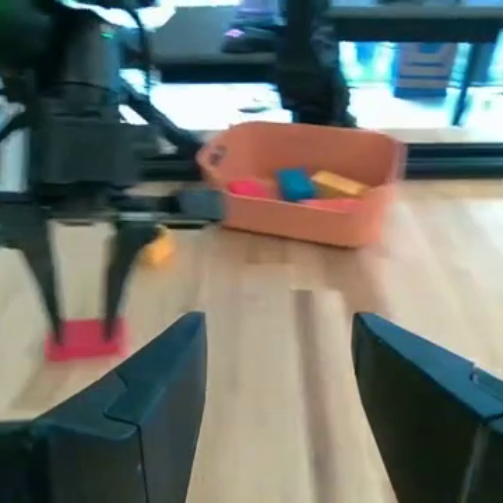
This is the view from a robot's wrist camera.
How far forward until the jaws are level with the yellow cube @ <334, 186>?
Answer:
41.8 cm
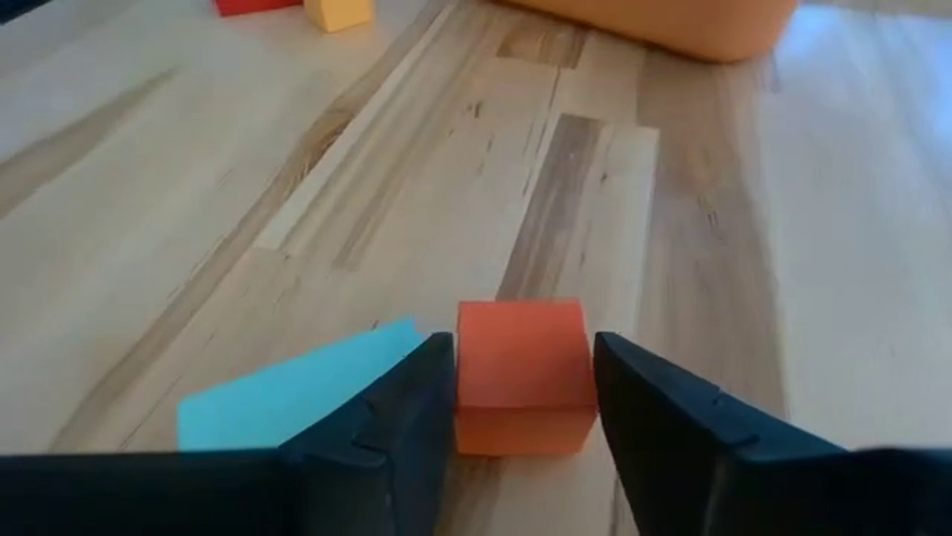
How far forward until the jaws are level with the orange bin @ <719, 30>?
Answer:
16.2 cm
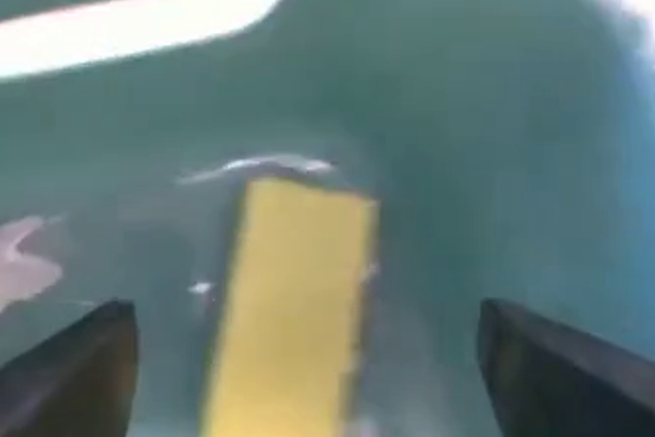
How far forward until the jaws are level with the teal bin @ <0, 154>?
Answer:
4.3 cm
